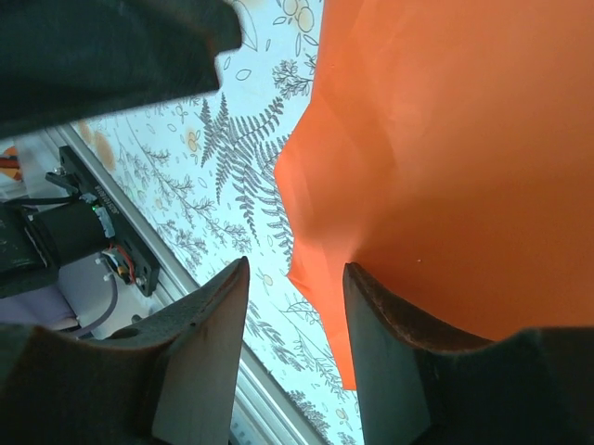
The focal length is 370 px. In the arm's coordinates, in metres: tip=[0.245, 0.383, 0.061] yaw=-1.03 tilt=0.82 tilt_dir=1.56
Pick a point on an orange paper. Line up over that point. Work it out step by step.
Orange paper: at (436, 164)
Going straight down, the gripper lands at: (352, 232)
Gap right in the picture ~ 0.035 m
Gap up in the picture ~ 0.042 m
Picture right, in the arm's axes = (cos(yaw), sin(yaw)) = (cos(-1.03), sin(-1.03)) = (0.515, -0.857)
Picture up, in the arm's axes = (-sin(yaw), cos(yaw)) = (0.857, 0.515)
Move = gap right * picture right + gap up * picture up = 0.035 * (0.515, -0.857) + 0.042 * (0.857, 0.515) = (0.054, -0.008) m
New position = tip + move = (0.245, 0.383) + (0.054, -0.008) = (0.299, 0.375) m
Distance to move = sqrt(0.054**2 + (-0.008)**2) = 0.055 m
Already lined up (within 0.02 m)? 0.055 >= 0.02, so no
